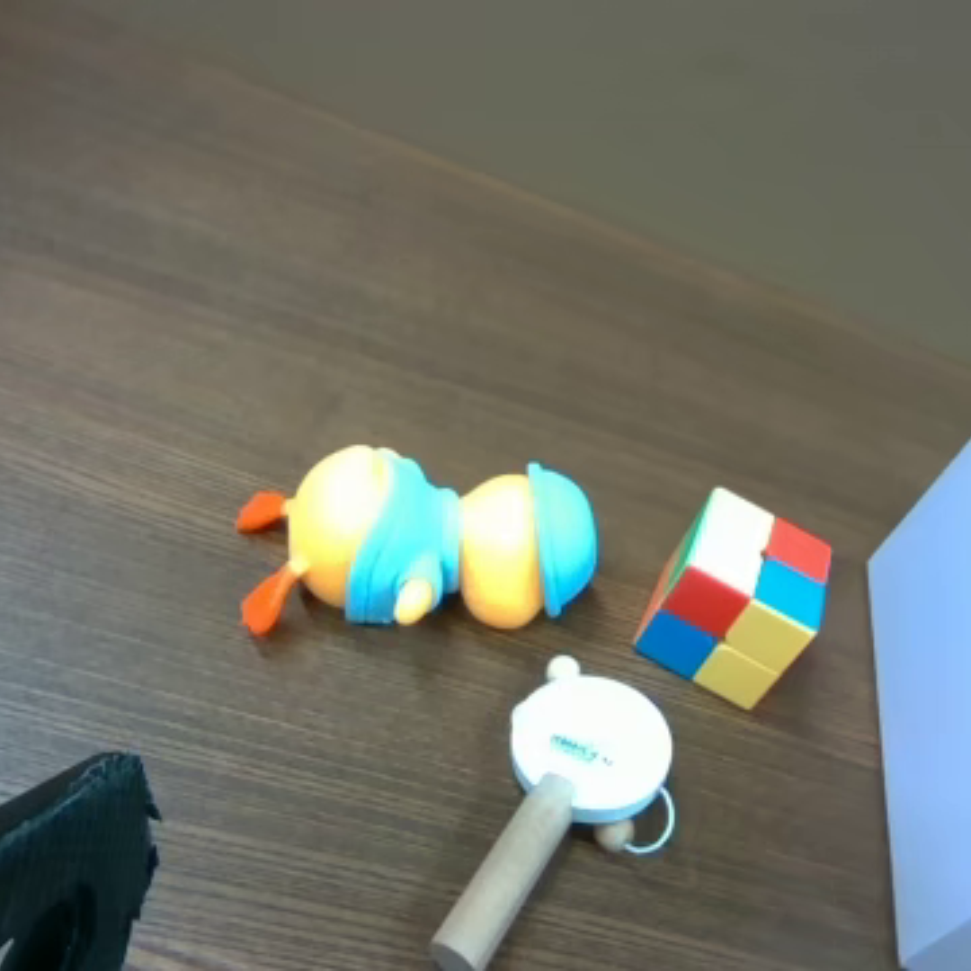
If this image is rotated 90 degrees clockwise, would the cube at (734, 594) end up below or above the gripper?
below
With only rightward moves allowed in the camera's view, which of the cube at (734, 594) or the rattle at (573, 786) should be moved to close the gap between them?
the rattle
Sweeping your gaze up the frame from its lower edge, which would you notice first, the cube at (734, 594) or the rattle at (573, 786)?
the rattle
